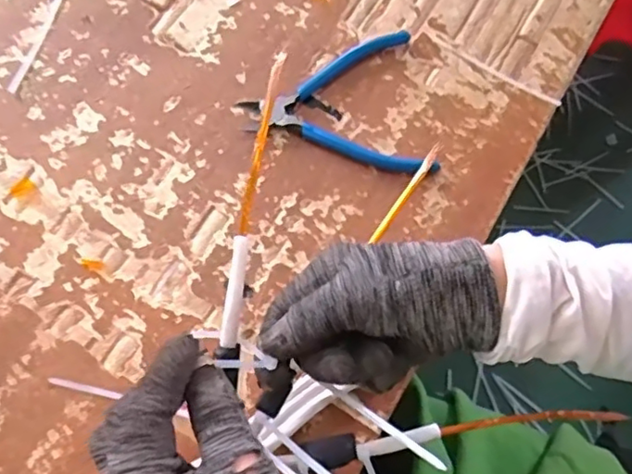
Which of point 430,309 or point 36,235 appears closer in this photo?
point 430,309

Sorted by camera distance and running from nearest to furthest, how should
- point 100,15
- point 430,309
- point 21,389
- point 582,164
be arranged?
1. point 430,309
2. point 21,389
3. point 100,15
4. point 582,164

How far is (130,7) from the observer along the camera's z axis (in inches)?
19.21

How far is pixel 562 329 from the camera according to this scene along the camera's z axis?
0.303 metres

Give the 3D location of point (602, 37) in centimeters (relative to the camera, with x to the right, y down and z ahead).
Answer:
(61.7, -43.0, 129.7)

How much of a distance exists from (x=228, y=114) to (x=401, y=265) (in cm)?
22.1

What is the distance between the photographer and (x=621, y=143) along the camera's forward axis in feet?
4.263

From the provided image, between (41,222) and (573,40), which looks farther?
(573,40)

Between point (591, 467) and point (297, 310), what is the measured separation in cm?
32.8

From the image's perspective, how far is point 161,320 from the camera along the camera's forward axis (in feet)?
1.335

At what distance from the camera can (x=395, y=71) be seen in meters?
0.476

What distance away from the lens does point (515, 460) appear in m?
0.498

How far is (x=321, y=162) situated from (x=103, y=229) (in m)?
0.164

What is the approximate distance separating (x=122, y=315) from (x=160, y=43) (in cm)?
22.0

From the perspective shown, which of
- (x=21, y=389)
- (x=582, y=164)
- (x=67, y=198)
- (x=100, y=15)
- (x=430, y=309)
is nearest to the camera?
(x=430, y=309)

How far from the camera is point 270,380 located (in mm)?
316

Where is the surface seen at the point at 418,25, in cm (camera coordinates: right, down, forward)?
(8.4, -17.3, 49.2)

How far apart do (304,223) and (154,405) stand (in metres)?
0.196

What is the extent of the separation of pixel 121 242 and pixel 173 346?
0.164 m

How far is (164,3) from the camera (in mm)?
491

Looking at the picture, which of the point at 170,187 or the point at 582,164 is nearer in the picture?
the point at 170,187

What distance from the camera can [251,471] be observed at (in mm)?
260

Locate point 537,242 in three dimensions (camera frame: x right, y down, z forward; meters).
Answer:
(0.114, 0.003, 0.310)
